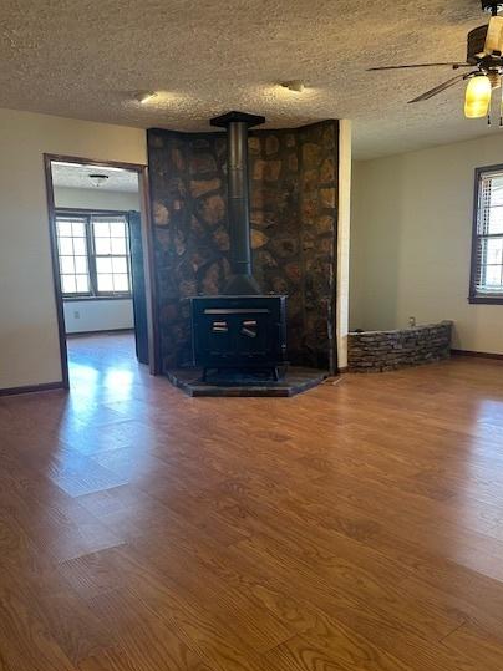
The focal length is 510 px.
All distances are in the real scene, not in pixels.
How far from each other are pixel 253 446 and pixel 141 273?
11.1 feet

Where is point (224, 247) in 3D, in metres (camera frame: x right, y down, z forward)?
(-0.30, -0.98, 5.79)

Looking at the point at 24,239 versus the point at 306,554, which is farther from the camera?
the point at 24,239

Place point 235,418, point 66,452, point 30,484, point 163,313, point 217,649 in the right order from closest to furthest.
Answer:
point 217,649
point 30,484
point 66,452
point 235,418
point 163,313

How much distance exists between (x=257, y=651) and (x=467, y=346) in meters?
5.71

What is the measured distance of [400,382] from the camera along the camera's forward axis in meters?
5.16

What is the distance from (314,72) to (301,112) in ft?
3.49

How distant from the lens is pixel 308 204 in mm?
5609

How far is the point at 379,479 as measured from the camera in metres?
2.76

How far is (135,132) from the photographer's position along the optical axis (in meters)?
5.37

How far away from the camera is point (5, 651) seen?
1.54 metres

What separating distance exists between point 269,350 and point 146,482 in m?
2.29

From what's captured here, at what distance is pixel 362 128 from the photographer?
572 cm

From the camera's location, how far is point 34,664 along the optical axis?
148 cm

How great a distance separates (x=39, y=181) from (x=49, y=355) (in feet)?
5.41

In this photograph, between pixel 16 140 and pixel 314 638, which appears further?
pixel 16 140

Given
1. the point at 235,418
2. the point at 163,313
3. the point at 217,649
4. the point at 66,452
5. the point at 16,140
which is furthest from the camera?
the point at 163,313

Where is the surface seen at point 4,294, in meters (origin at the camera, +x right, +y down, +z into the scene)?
(-2.28, -0.37, 4.80)

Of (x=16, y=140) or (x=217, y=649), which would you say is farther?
(x=16, y=140)

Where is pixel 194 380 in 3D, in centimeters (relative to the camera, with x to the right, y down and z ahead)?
(-56, 45, 509)

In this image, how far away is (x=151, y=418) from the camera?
13.3 feet

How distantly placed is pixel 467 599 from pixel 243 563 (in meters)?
0.82

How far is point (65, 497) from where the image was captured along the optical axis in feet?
8.66
